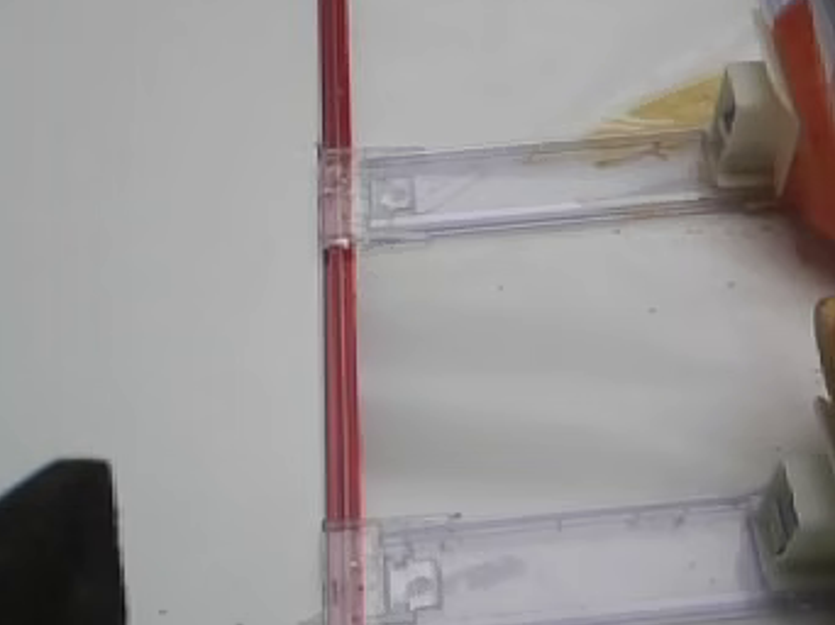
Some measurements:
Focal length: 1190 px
Please say whether the pale yellow scrap near x=660, y=103 lies to the right of the robot's hand.
yes

What forward distance along the gripper's pointing direction separates the fingertips from the pale yellow scrap near x=660, y=103?
about 12.4 inches

